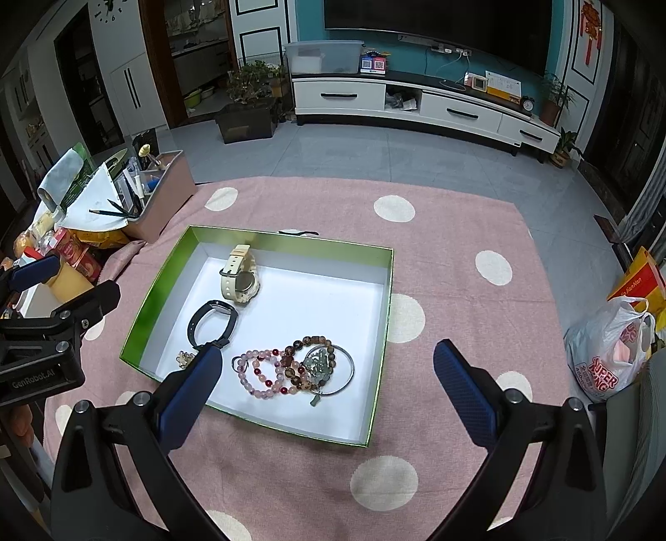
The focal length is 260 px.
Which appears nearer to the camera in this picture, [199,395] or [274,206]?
[199,395]

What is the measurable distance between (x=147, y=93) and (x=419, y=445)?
300.9cm

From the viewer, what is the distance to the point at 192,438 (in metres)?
0.222

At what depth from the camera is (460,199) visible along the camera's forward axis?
1.432 feet

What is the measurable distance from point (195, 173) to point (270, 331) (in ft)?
4.785

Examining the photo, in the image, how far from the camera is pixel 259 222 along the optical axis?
1.371 feet

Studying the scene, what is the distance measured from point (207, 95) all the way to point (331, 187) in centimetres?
331.9

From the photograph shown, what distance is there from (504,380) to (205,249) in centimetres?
45.7

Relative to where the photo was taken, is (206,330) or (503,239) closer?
(206,330)

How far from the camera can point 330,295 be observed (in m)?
0.330

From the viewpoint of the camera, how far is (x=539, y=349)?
263mm

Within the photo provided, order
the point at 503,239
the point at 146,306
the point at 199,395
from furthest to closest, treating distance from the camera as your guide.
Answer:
the point at 503,239, the point at 146,306, the point at 199,395

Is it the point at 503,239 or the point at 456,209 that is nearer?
the point at 503,239

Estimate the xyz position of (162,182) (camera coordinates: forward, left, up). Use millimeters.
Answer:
(386, 312, 165)

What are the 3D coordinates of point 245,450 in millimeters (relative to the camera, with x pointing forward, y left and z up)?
(220, 93, -198)

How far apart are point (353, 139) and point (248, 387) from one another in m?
1.573

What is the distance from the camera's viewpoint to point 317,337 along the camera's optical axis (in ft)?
0.948

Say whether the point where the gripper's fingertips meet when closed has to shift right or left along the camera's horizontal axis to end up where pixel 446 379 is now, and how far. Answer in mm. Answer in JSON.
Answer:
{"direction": "right", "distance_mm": 49}

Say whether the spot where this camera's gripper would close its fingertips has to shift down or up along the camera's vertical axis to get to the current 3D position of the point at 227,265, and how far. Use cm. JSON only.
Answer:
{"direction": "up", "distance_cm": 4.3}

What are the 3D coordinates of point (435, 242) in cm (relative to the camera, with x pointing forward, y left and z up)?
(38.0, -16.8, 4.5)

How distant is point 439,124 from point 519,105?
0.784 m

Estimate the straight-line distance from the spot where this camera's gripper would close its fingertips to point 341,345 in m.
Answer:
0.170

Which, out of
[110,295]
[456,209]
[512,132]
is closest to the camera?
[110,295]

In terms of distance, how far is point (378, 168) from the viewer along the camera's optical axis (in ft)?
4.206

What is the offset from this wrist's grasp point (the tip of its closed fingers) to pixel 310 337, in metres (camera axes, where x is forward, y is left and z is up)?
(0.168, 0.024, -0.043)

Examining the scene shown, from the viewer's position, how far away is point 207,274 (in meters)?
0.356

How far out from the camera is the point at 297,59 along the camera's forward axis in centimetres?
120.6
